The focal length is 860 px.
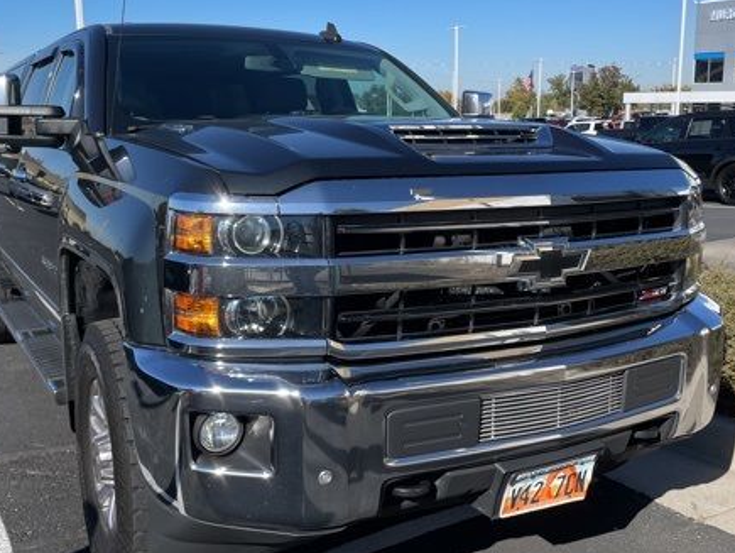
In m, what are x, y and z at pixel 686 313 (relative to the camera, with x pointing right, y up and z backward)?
(1.16, -0.13, -3.16)

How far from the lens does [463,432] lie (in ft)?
8.15

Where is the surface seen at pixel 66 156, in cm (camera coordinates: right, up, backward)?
(-127, 51, -360)

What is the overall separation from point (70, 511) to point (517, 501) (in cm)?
204

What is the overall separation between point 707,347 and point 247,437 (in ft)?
5.67

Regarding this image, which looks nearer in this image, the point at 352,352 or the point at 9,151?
the point at 352,352

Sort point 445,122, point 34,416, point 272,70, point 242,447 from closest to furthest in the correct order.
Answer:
1. point 242,447
2. point 445,122
3. point 272,70
4. point 34,416

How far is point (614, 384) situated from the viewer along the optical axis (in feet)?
9.25

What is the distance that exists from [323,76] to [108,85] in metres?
1.05

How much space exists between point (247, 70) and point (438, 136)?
1.40 metres

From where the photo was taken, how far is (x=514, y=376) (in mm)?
2564

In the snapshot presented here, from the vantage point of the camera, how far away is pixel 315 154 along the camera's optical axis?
8.19ft

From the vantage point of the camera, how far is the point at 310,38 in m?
4.50

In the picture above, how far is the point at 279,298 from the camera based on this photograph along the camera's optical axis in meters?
2.35

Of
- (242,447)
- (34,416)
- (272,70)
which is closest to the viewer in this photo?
(242,447)

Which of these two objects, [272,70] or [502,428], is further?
[272,70]

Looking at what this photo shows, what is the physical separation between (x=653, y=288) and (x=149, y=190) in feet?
5.81

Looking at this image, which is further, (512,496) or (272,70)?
(272,70)

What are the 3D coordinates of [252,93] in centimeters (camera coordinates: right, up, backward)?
(-52, 83, -387)

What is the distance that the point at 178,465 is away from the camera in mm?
2343

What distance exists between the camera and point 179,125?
327 centimetres

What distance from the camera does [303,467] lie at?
231 cm

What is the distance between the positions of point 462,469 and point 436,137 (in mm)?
1094
